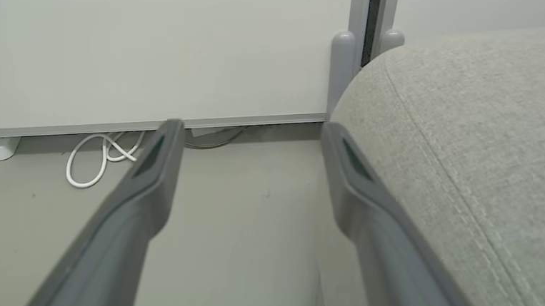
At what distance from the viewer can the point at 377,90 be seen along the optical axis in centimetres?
27.2

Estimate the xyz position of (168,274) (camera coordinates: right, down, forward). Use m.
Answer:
(-0.152, 0.175, 0.517)

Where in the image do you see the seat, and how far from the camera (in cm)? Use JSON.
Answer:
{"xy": [515, 180], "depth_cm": 16.2}

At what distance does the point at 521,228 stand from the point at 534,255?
0.041 feet

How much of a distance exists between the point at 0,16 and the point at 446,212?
66.8 cm

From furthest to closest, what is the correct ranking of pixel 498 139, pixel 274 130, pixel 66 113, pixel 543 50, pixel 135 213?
1. pixel 274 130
2. pixel 66 113
3. pixel 543 50
4. pixel 498 139
5. pixel 135 213

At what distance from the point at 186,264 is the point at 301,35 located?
406 mm

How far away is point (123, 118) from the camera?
0.655 metres

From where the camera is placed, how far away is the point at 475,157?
0.180m

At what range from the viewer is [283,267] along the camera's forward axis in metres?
0.526

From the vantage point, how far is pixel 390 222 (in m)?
0.076

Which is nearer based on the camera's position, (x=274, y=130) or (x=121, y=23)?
(x=121, y=23)

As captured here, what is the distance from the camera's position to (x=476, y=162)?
0.178m

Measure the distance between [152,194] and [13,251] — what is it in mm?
615

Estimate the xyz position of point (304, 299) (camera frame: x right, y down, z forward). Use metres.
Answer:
(0.042, 0.195, 0.491)

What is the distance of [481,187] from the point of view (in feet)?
0.549

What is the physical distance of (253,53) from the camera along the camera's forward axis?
23.08 inches

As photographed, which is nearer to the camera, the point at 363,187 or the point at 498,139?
the point at 363,187
